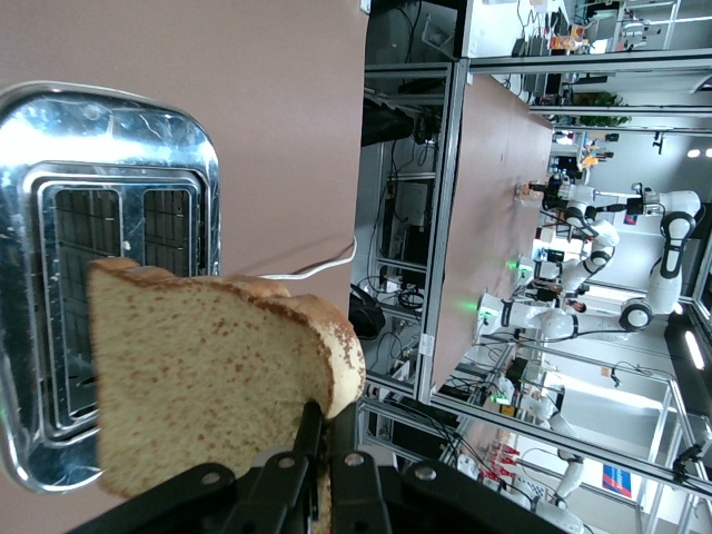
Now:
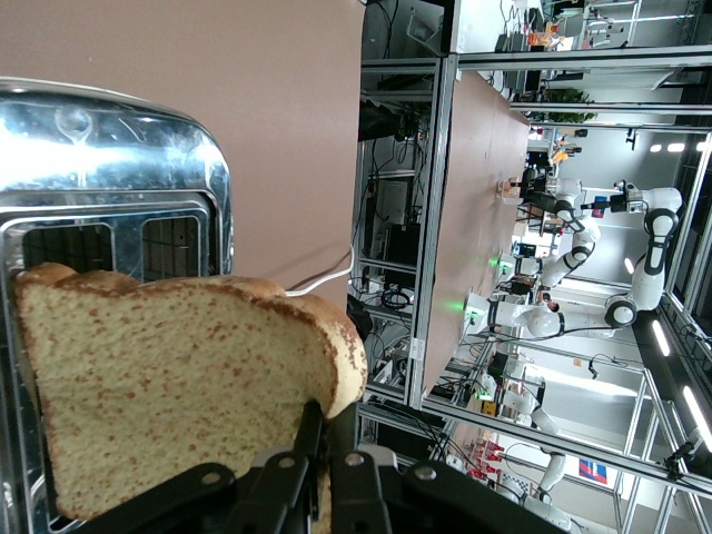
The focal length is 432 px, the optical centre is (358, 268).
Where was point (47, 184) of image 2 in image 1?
[73, 158]
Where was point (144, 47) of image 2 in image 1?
[161, 56]
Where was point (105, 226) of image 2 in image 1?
[114, 191]
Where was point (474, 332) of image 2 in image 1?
[487, 332]
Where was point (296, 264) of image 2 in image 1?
[299, 251]
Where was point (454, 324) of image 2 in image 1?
[466, 323]
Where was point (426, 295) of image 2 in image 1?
[436, 293]
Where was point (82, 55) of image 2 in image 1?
[110, 63]
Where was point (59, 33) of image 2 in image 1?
[92, 47]
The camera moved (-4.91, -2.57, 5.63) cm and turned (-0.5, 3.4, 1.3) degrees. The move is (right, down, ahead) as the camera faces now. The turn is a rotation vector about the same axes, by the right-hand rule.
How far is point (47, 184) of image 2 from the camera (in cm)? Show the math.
Same point in image 1: (73, 158)
Lens distortion: small
Corrected for the turn = (73, 158) rotated by (0.5, -3.4, -1.3) degrees = (31, 156)
Shift in y = 156 − 184 = -28 px
Pixels from centre = 156 − 268 = -112 px
Depth = (focal length × move down − pixels from centre × move ahead) ÷ shift = (432 × (-2.57) − (-112) × 5.63) ÷ (-28) = (-1110.24 − (-630.56)) ÷ (-28) = -479.68 ÷ (-28) = 17.1 cm
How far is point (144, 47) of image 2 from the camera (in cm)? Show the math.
Same point in image 1: (161, 56)
Lens distortion: small
Corrected for the turn = (161, 56) rotated by (0.5, -3.4, -1.3) degrees = (123, 50)
Shift in x = 123 − 144 = -21 px
Pixels from centre = 123 − 358 = -235 px
Depth = (focal length × move right − pixels from centre × move ahead) ÷ shift = (432 × (-4.91) − (-235) × 5.63) ÷ (-21) = (-2121.12 − (-1323.05)) ÷ (-21) = -798.07 ÷ (-21) = 38.0 cm
